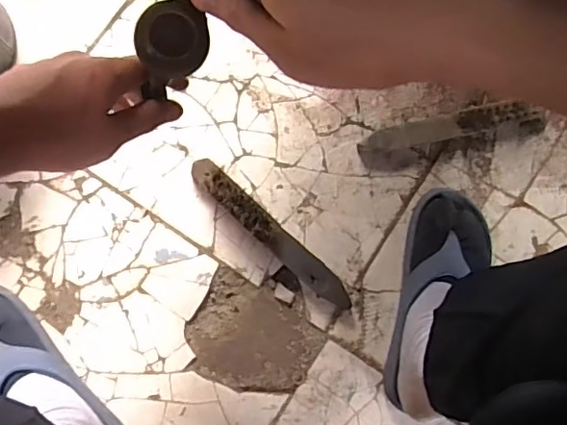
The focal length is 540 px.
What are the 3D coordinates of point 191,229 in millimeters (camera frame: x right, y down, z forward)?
(-106, 19, 613)

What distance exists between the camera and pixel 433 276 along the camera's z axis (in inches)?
23.25

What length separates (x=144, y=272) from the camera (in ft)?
1.98

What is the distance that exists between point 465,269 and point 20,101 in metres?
0.47

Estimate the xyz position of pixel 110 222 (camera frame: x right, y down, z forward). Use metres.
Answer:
(-0.194, 0.011, 0.598)

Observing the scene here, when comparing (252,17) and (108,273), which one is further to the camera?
(108,273)

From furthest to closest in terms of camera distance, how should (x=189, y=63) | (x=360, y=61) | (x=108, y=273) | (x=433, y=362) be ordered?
(x=108, y=273) → (x=433, y=362) → (x=189, y=63) → (x=360, y=61)

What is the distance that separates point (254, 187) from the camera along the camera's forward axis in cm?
62.4

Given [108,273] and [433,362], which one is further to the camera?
[108,273]

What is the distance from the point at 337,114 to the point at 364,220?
0.430 feet

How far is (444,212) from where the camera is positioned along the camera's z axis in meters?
0.61

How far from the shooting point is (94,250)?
594 millimetres

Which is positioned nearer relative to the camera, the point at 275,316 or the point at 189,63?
the point at 189,63

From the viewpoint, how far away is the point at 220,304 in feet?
2.04

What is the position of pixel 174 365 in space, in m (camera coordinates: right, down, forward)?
(-0.121, 0.170, 0.602)

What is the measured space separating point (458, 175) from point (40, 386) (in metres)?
0.51

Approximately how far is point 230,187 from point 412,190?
22.3 cm

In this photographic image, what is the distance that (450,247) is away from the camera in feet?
1.96

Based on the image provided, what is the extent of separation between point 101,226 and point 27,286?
100 mm

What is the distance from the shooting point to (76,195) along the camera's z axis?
0.59 meters

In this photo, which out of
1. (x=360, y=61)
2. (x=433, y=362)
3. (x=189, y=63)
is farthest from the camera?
(x=433, y=362)

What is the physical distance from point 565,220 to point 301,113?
0.36m

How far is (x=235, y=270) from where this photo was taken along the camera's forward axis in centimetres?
62.2
